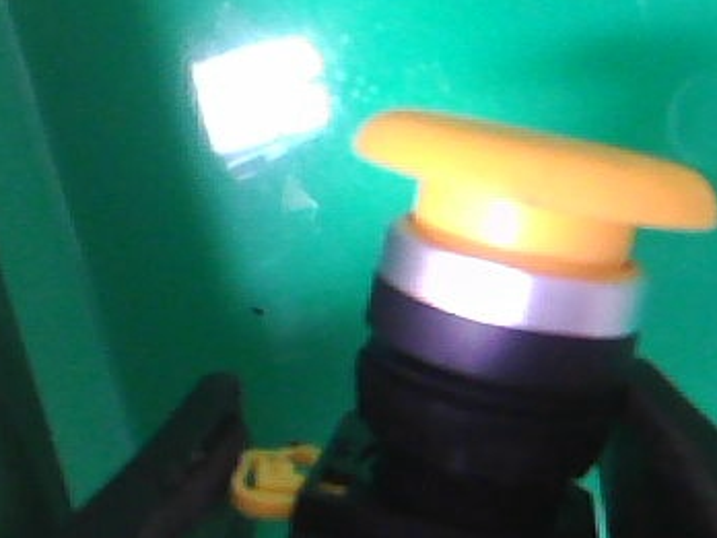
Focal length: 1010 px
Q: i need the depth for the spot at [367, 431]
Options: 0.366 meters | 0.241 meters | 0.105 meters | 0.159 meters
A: 0.105 meters
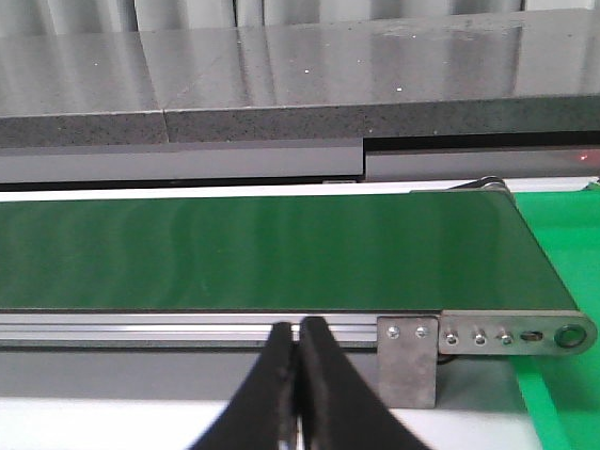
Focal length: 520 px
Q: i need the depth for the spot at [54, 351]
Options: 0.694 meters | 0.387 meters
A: 0.387 meters
